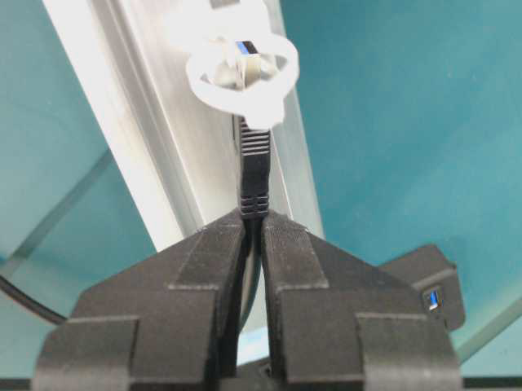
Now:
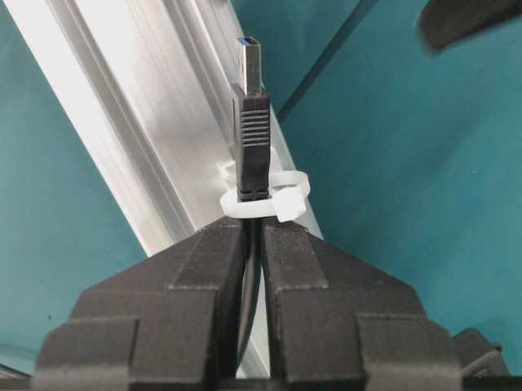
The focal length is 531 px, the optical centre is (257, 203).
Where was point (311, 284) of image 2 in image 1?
on the gripper
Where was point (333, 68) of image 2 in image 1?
out of view
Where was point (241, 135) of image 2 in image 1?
moved
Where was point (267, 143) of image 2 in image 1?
moved
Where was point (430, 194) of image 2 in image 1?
[423, 92]
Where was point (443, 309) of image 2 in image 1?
[407, 221]
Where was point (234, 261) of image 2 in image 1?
on the gripper
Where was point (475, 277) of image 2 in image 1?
[448, 191]
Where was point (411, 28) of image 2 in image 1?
out of view
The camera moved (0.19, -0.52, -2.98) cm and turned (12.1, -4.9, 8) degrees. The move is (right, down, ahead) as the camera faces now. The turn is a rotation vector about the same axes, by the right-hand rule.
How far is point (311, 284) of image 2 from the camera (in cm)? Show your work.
In image 1: it moves with the camera, so can't triangulate
Estimated depth ≈ 9.2 cm
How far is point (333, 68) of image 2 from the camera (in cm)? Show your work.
In image 1: out of view, so can't triangulate
Estimated depth ≈ 20.4 cm
